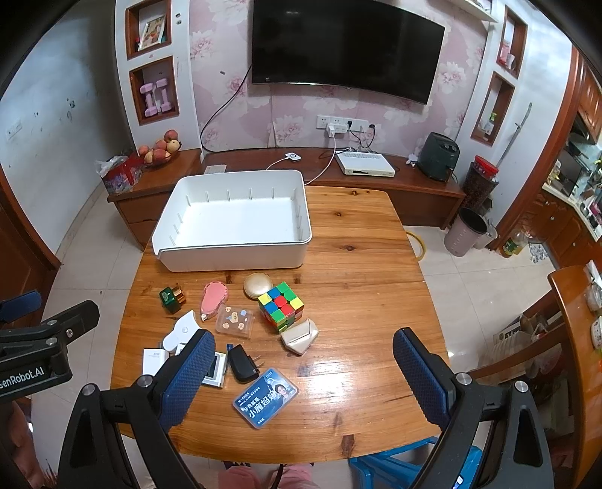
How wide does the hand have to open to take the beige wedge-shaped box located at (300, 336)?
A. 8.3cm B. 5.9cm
B
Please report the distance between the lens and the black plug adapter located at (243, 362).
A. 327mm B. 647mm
A
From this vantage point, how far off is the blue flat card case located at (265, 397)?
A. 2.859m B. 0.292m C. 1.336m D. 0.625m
B
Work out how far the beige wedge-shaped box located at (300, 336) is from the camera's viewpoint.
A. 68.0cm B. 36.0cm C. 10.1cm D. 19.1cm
B
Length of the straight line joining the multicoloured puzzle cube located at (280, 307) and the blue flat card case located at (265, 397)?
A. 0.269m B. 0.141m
B
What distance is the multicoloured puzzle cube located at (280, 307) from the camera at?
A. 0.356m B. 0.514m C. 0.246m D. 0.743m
A
